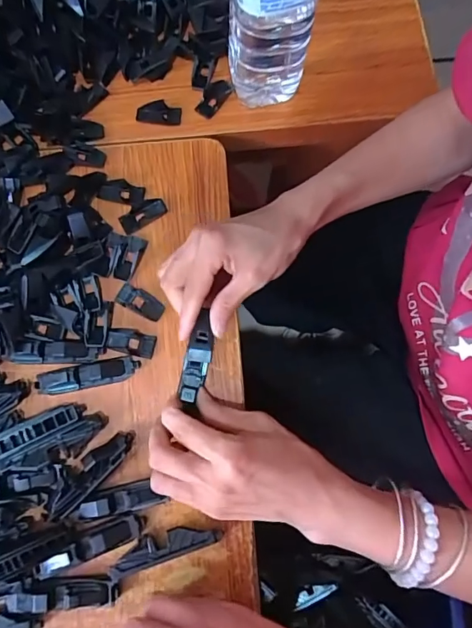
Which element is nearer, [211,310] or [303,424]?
[211,310]

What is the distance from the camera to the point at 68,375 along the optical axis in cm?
33.0

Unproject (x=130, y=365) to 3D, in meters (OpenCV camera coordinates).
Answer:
(-0.086, 0.041, 0.345)

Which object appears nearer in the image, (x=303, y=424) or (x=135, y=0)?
(x=135, y=0)

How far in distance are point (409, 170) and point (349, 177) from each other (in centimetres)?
5.5

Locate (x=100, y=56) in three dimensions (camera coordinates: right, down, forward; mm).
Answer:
(-132, -249, 402)

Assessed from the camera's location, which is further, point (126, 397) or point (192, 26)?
point (192, 26)

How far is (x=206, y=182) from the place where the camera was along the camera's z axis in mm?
390

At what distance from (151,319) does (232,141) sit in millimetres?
192

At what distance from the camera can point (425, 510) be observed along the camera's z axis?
310 millimetres

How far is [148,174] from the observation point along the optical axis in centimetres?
39.3

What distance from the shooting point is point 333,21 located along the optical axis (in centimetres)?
42.8

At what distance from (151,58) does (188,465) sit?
14.19 inches

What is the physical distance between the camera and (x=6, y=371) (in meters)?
0.35

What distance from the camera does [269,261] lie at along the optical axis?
0.32 meters

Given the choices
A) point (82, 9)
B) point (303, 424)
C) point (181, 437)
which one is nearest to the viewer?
point (181, 437)

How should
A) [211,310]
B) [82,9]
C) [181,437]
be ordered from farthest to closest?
1. [82,9]
2. [211,310]
3. [181,437]

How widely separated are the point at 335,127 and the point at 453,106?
97 millimetres

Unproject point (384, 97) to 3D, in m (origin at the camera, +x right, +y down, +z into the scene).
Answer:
(0.137, -0.204, 0.418)

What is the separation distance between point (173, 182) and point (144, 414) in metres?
0.20

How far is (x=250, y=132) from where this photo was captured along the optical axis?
0.41m

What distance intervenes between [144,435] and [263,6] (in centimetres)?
32.5

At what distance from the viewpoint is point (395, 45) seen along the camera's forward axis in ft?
1.40
